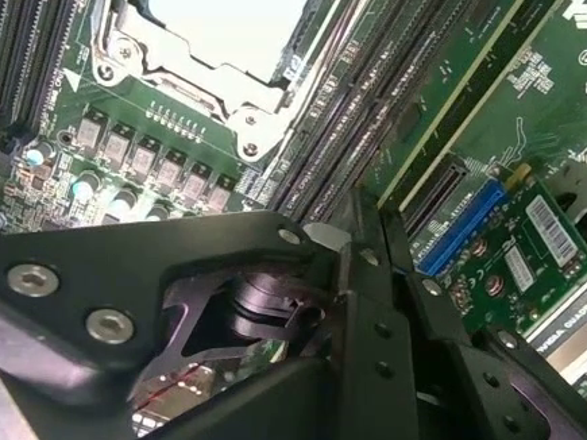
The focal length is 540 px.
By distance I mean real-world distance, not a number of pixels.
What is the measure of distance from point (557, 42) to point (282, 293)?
13.1cm

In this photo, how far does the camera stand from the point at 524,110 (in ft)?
0.608

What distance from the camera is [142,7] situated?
175 mm

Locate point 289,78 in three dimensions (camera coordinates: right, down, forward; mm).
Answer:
(-1, -47, 184)

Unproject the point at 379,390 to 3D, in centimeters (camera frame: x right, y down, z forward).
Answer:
(1.3, 2.6, 7.8)

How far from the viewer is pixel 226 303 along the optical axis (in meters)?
0.113

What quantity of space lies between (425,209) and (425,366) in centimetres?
10.6

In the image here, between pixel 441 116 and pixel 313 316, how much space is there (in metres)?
0.080

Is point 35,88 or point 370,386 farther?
point 35,88

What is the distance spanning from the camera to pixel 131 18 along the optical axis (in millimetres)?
177

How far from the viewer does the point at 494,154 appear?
195mm

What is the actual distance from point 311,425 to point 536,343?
101mm

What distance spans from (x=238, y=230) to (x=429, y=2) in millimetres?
106

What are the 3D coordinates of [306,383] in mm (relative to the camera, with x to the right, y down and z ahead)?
(2, 26, 83)

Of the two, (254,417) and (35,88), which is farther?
(35,88)

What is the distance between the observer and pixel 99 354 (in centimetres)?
6.9

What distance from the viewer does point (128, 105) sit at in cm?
19.8

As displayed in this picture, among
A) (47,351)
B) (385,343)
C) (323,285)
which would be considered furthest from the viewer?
(323,285)

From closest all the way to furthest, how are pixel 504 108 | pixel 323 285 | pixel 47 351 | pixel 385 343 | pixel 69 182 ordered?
pixel 47 351 < pixel 385 343 < pixel 323 285 < pixel 504 108 < pixel 69 182

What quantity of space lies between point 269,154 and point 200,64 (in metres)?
0.040

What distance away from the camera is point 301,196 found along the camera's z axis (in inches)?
8.26

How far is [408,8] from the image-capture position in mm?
171

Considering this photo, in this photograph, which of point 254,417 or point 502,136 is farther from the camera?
point 502,136
